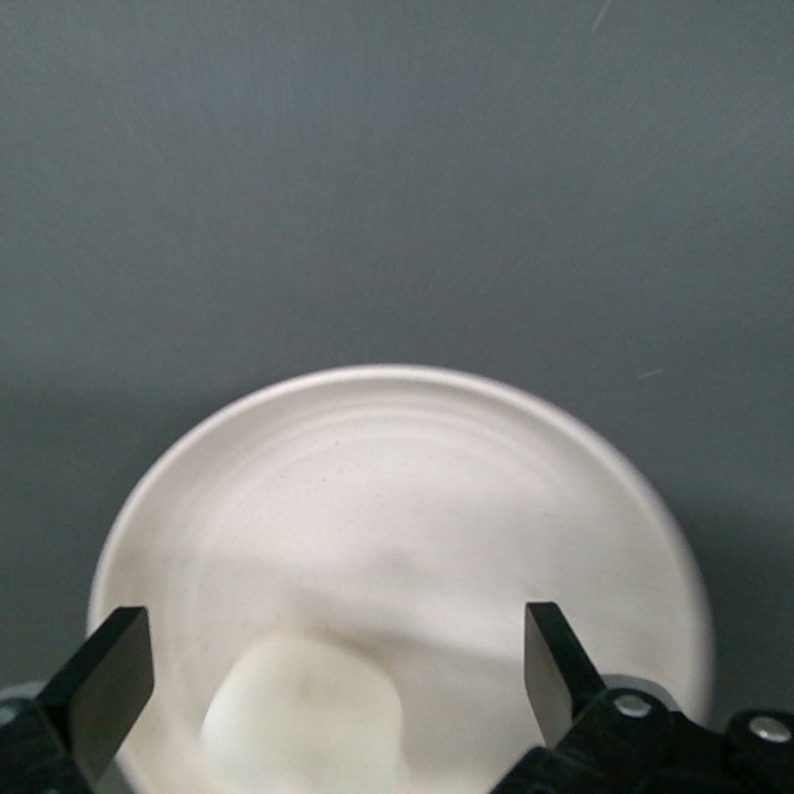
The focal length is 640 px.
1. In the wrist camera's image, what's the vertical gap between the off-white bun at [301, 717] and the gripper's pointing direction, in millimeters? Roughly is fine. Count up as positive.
-49
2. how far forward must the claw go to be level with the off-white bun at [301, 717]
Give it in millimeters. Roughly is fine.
49
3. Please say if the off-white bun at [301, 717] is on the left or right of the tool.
left
